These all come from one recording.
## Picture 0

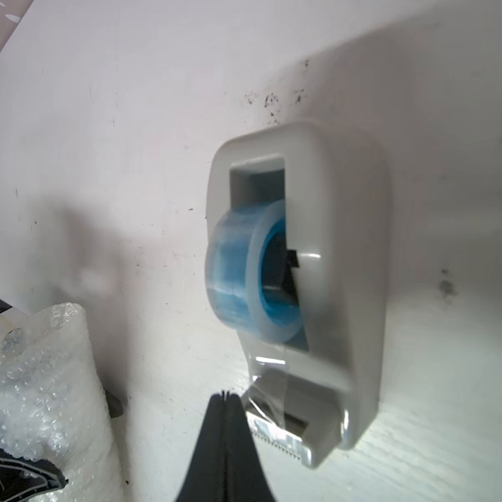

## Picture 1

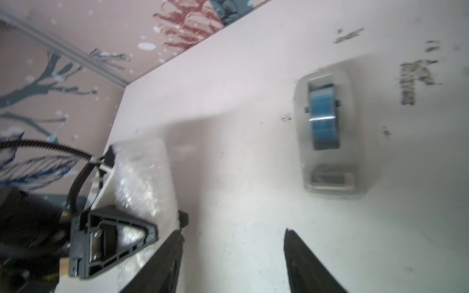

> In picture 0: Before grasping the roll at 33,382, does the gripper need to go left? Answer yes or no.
Yes.
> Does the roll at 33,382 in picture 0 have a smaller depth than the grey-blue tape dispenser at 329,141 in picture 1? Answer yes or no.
No.
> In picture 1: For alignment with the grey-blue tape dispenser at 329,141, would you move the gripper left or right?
Right.
